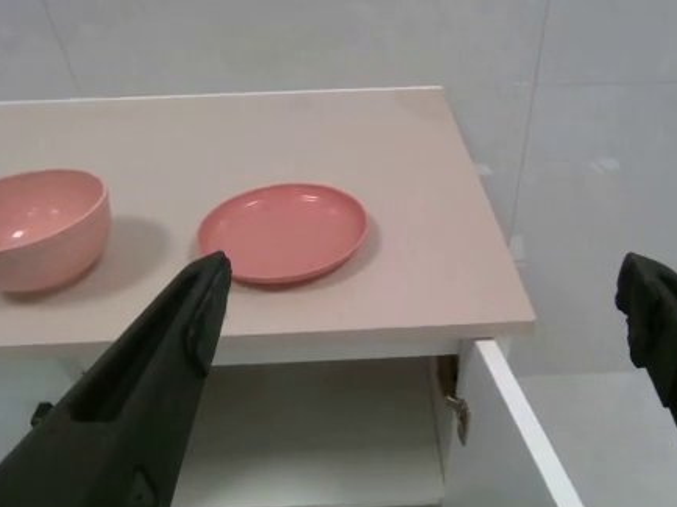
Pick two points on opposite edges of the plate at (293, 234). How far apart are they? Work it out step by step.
True span: about 16.6 cm
Edges: (198, 234), (365, 234)
Span in the image = 365 - 198 = 167 px
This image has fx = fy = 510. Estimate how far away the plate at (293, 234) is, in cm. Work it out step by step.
Depth = focal length * true span / span in the image = 510 * 16.6 / 167 = 50.7 cm
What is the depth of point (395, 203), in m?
0.563
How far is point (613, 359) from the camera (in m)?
1.355
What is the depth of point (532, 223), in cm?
109.9
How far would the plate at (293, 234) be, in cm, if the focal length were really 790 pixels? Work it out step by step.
Depth = focal length * true span / span in the image = 790 * 16.6 / 167 = 78.5 cm
